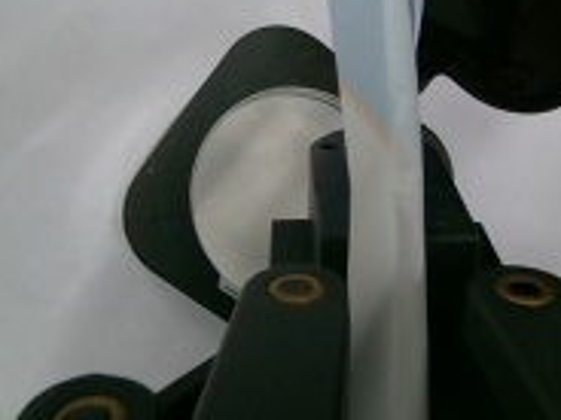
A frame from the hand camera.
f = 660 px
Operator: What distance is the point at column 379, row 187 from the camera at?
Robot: The depth is 3.5 inches.
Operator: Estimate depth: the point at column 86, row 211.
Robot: I'd estimate 9.3 inches.
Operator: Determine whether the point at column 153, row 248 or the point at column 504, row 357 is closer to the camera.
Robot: I'd say the point at column 504, row 357.
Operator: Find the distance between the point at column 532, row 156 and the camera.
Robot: Around 11.2 inches.
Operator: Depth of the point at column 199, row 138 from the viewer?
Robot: About 6.5 inches.
